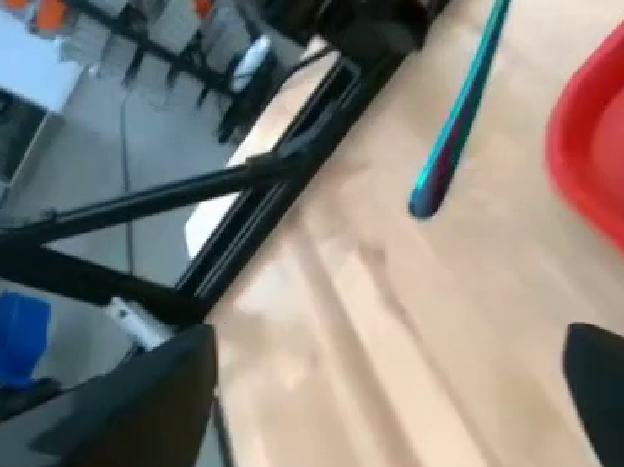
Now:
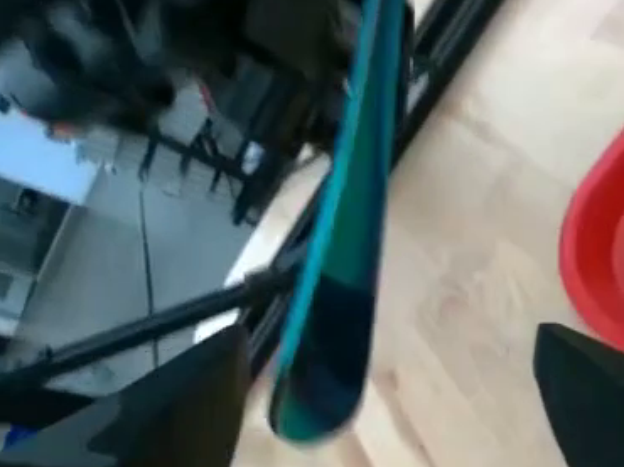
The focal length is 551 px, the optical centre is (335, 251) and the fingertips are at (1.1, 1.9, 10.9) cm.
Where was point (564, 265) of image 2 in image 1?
[550, 147]
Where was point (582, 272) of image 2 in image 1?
[566, 153]
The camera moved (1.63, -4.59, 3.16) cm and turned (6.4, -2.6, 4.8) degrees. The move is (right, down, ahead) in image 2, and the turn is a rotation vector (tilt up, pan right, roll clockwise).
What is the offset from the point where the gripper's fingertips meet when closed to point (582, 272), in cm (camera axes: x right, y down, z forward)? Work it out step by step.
Same point in image 1: (566, 153)
Lens distortion: small
Corrected for the turn = (566, 153) rotated by (-6.4, 2.6, -4.8) degrees = (586, 194)
Disparity in y = 194 - 272 = -78 px
Pixels from centre = 194 - 251 = -57 px
Depth = (focal length · move down - pixels from centre · move ahead) / disparity = (551 · (-4.59) - (-57) · 3.16) / (-78) = (-2529.09 - (-180.12)) / (-78) = -2348.97 / (-78) = 30.1 cm
Right of the camera = (x - centre x) · depth / focal length = (582 - 335) · 30.1 / 551 = 13.5 cm
Down from the camera = (y - centre y) · depth / focal length = (272 - 251) · 30.1 / 551 = 1.1 cm
From the fingertips = (right, down, depth) - fingertips = (13.5, 1.1, 30.1) - (1.1, 1.9, 10.9) = (12.4, -0.8, 19.2) cm
Between the fingers? no
